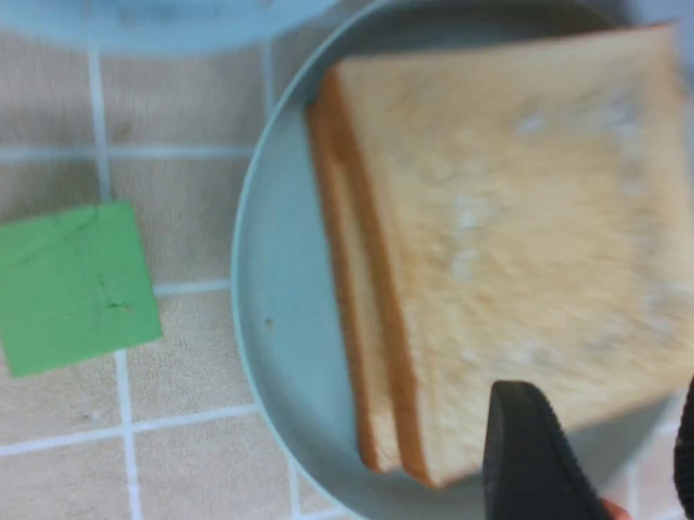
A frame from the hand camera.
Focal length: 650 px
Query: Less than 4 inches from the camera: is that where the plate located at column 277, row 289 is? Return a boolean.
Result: False
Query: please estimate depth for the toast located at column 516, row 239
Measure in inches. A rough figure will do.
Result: 7
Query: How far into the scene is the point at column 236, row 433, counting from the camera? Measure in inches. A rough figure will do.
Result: 8
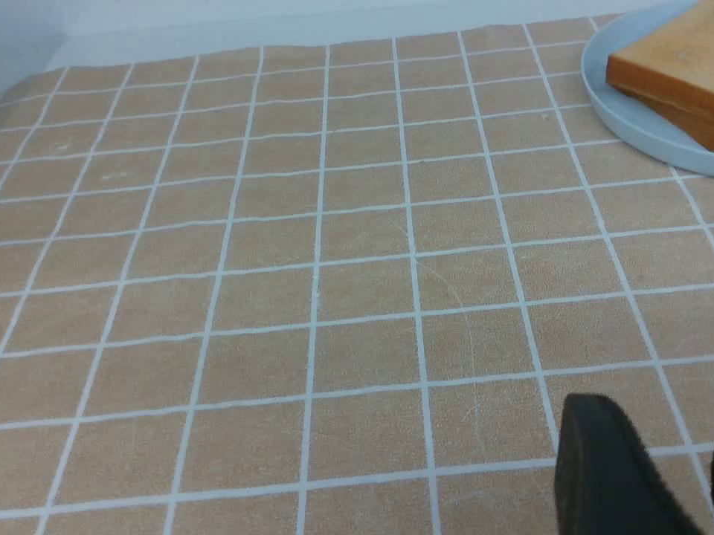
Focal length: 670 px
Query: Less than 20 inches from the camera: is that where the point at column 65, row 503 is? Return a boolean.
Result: True
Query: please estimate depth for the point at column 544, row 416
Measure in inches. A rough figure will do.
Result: 10
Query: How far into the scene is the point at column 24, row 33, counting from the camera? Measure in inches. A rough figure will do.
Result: 22
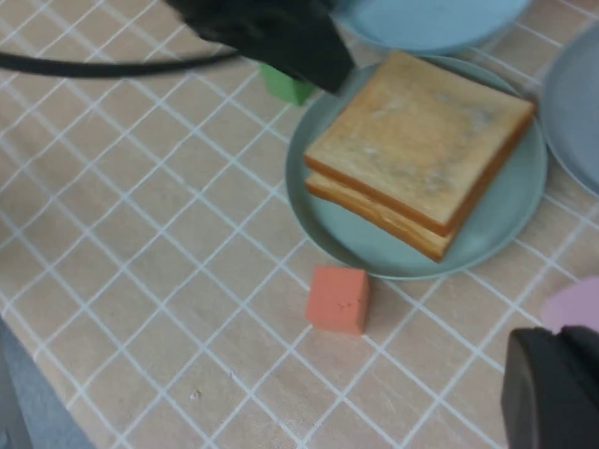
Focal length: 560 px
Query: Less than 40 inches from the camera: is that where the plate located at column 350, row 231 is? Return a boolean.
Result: True
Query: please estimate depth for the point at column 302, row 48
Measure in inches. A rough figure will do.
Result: 12
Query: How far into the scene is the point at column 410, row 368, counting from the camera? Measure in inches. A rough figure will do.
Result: 14
